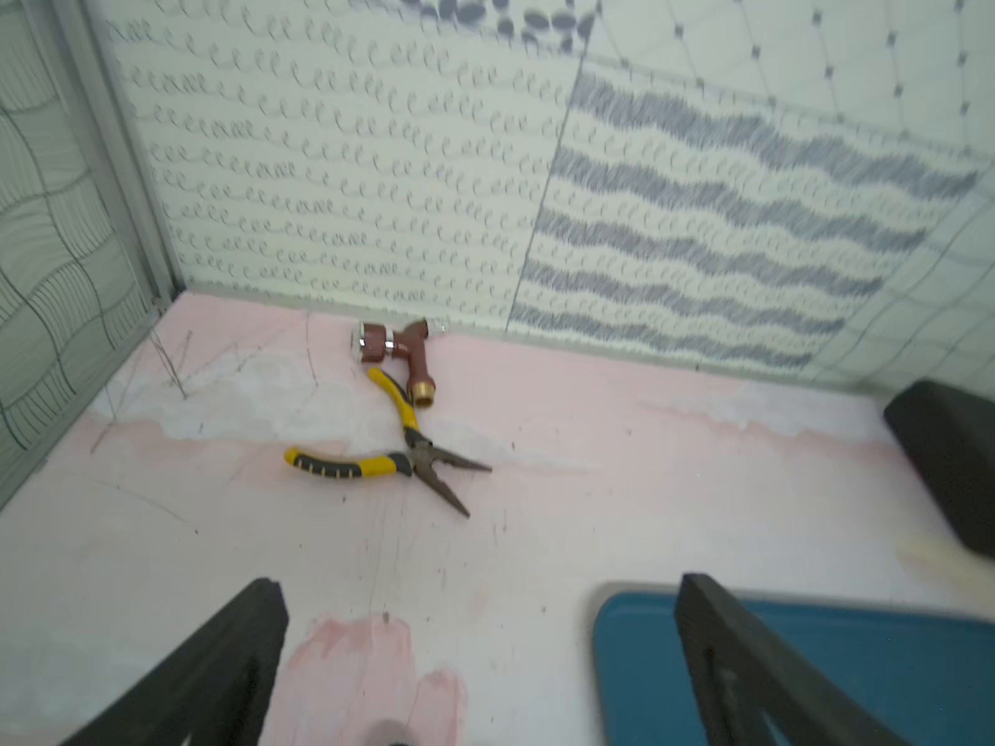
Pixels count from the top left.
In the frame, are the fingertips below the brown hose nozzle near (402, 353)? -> Yes.
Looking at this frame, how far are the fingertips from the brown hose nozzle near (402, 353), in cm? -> 33.3 centimetres, roughly.
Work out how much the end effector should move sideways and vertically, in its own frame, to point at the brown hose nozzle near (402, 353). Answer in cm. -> It's 7.8 centimetres to the left and 8.8 centimetres down in the gripper's frame.
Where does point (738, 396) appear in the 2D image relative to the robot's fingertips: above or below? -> In the 2D image, point (738, 396) is above the robot's fingertips.
